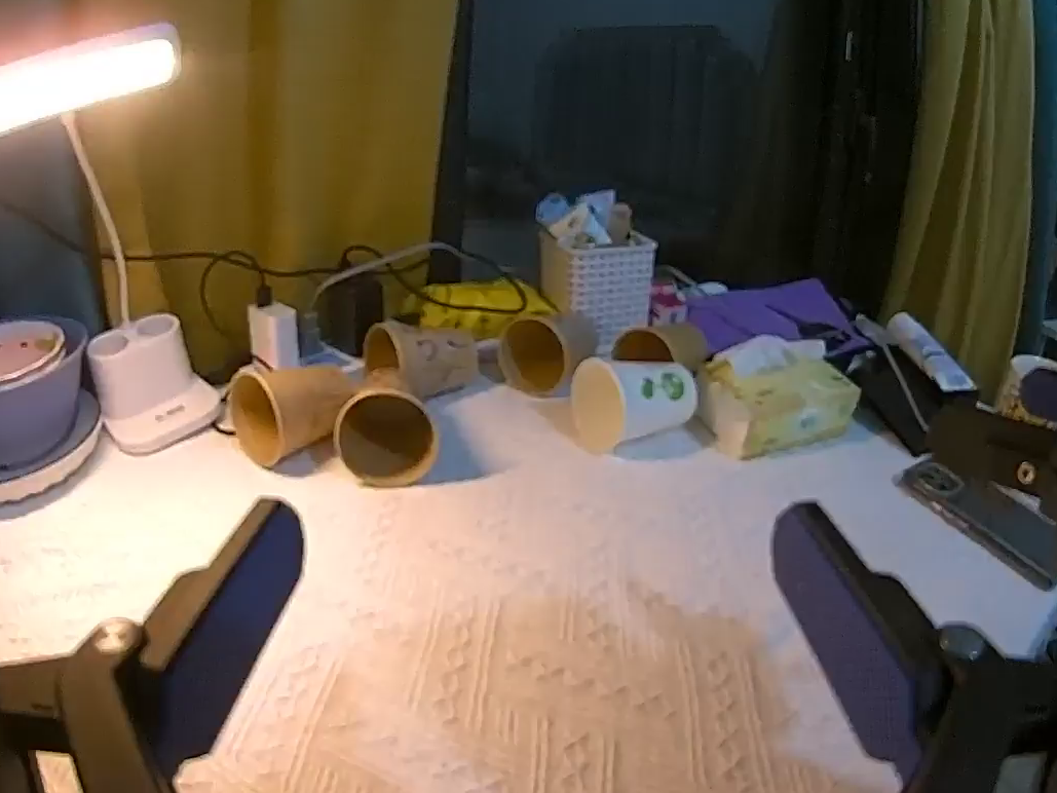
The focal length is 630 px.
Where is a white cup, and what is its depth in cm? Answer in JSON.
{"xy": [636, 403], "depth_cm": 46.4}
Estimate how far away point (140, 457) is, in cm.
42.1
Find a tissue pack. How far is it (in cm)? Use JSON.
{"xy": [785, 408], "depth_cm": 47.0}
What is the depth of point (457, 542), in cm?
38.2
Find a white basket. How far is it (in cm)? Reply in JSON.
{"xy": [597, 282], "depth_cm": 62.8}
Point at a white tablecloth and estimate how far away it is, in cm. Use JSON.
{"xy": [497, 704], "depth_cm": 26.9}
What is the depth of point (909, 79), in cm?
94.9
